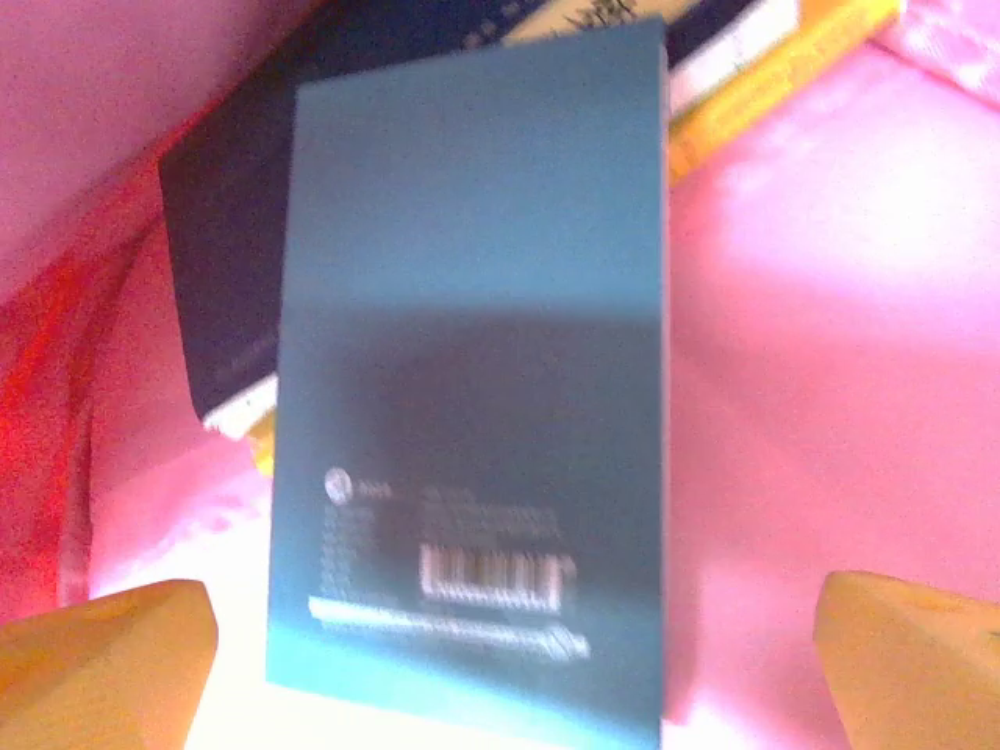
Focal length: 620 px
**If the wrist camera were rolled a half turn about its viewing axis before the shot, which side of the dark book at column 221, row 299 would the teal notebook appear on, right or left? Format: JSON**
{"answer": "left"}

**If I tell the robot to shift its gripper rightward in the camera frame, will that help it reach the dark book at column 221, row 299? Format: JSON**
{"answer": "no"}

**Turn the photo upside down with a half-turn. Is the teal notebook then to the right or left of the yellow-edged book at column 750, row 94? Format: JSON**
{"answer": "right"}

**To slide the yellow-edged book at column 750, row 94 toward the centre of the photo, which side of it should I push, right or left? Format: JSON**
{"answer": "right"}

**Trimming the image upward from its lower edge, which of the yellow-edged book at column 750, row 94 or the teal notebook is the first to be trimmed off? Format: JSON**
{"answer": "the teal notebook"}

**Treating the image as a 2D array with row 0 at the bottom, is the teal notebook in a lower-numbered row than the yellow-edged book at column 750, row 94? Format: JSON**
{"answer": "yes"}

